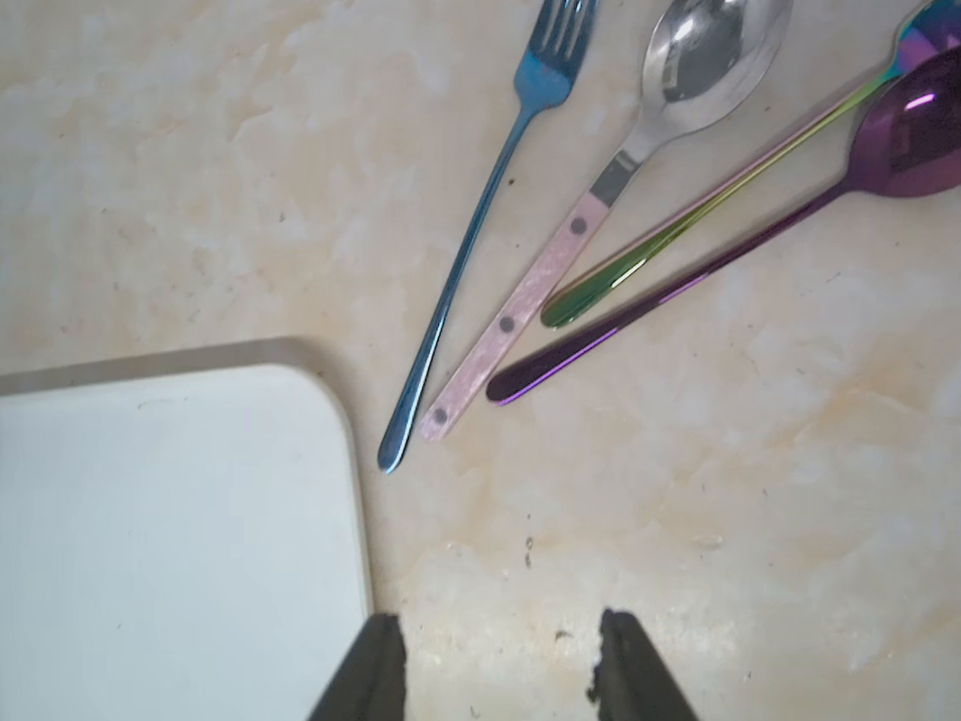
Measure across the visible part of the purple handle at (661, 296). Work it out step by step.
Actual size: about 15.5 cm
Edges: (487, 396), (850, 188)
Size in pixels = sqrt((850 - 487)^2 + (396 - 188)^2) = 418 px
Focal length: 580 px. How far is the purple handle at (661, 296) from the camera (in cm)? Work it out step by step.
Distance = focal length * actual size / size in pixels = 580 * 15.5 / 418 = 21.5 cm
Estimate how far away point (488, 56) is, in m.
0.240
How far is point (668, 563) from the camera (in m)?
0.224
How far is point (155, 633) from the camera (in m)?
0.278
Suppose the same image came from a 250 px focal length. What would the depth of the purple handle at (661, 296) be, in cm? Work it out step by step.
Distance = focal length * actual size / size in pixels = 250 * 15.5 / 418 = 9.3 cm
